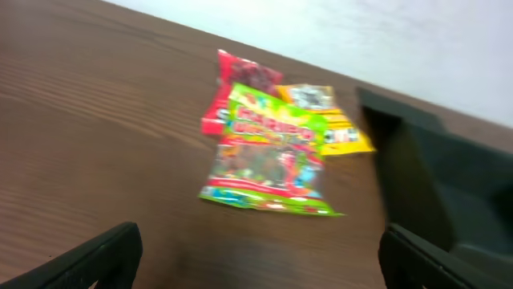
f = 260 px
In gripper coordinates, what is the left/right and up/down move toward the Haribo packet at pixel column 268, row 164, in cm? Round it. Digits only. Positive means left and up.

(-1, -8)

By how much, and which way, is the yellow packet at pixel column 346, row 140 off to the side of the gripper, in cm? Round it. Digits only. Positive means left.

-13

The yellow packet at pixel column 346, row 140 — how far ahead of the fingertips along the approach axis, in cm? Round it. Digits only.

27

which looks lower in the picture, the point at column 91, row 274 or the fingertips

the point at column 91, row 274

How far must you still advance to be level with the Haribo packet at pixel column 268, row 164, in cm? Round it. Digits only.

18

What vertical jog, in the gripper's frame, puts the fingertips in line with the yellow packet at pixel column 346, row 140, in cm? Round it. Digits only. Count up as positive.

-9

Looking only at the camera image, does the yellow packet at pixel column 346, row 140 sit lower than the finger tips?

no

